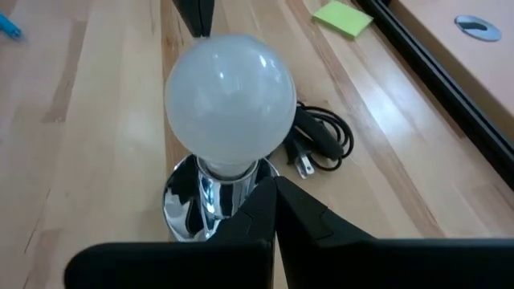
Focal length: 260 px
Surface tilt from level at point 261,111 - 42 degrees
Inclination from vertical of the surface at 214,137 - 35 degrees
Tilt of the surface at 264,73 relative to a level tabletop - 25 degrees
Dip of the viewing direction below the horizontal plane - 56 degrees
